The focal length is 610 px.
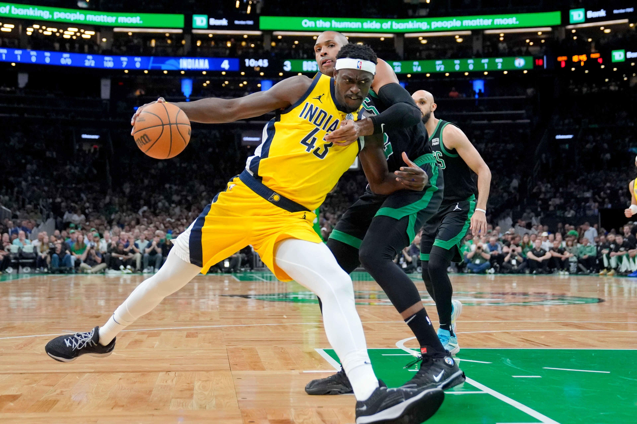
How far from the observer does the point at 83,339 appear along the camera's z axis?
347 cm

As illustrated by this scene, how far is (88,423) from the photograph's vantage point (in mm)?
2676

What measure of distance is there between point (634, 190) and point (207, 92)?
89.5ft

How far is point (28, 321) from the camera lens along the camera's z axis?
6336 mm

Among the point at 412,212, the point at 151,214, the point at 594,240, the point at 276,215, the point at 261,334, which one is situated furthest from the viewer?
the point at 151,214

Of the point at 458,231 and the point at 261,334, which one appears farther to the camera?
the point at 261,334

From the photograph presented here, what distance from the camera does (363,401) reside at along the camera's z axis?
2.49m

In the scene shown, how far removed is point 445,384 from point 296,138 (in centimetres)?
151

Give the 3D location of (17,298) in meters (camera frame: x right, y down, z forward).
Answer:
(-4.37, 1.27, 8.93)

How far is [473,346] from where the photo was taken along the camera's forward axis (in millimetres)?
4871

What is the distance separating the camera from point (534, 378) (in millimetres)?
3631

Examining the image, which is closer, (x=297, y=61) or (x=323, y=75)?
(x=323, y=75)

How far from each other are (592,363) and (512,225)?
23554mm

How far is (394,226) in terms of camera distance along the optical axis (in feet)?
11.4

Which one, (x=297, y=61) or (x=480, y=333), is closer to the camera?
(x=480, y=333)

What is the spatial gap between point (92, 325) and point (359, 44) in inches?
169

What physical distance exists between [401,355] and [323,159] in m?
1.99

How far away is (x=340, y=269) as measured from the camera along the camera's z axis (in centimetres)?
281

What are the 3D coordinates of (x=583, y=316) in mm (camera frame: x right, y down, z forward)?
(3058, 1204, 7086)

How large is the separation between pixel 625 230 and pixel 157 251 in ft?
41.6

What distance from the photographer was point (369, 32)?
34312 mm

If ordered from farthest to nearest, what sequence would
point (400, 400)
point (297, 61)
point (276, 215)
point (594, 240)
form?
point (297, 61)
point (594, 240)
point (276, 215)
point (400, 400)

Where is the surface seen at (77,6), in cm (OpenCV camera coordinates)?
(-1281, -1091, 3259)
